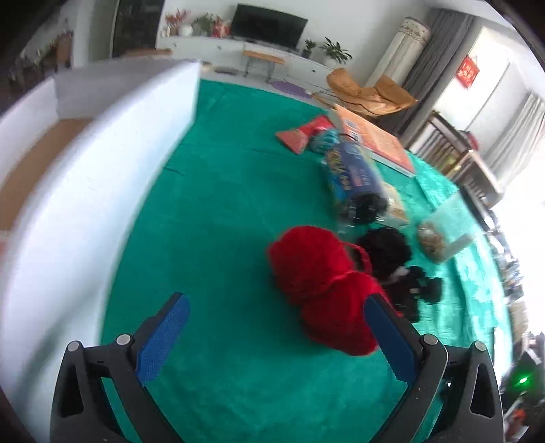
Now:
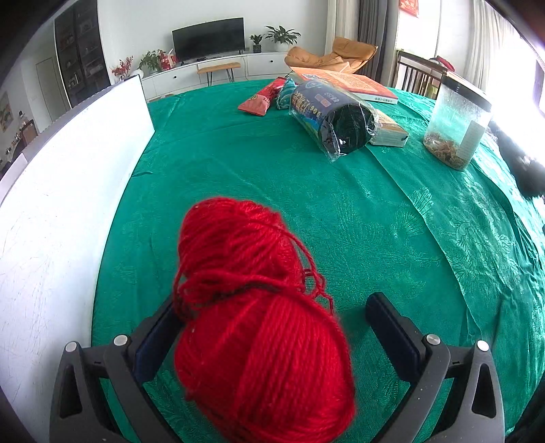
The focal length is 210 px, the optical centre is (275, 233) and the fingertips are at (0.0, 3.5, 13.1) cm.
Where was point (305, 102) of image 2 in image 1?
[340, 166]
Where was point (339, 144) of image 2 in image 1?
[351, 220]
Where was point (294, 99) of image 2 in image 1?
[330, 154]
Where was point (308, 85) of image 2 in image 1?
[349, 148]
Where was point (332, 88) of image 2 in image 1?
[368, 162]
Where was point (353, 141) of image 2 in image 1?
[364, 219]
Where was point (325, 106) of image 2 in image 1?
[356, 185]
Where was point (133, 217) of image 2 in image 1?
[161, 219]
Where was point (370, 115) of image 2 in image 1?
[387, 205]
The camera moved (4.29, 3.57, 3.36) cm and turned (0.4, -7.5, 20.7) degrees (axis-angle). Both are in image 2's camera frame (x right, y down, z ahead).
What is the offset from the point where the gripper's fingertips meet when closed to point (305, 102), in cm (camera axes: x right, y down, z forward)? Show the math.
Same point in image 1: (340, 166)
Lens distortion: too large to triangulate
Depth by eye: about 20.0 cm
Right of the camera: about 3.3 cm
Down from the camera: about -14.6 cm
Offset = (right, down, depth) - fingertips = (3.3, -14.6, 20.0) - (0.0, 3.5, 13.1) = (3.3, -18.1, 6.9) cm
If I closed now, would that point be between the fingertips? no
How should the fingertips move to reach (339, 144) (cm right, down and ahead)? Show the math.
Same point in image 1: (351, 220)
Lens distortion: too large to triangulate
Depth by eye: about 18.0 cm
Right of the camera: about 6.0 cm
Down from the camera: about -8.4 cm
Offset = (right, down, depth) - fingertips = (6.0, -8.4, 18.0) - (0.0, 3.5, 13.1) = (6.0, -11.9, 4.9) cm
If I closed now, would that point be between the fingertips? no
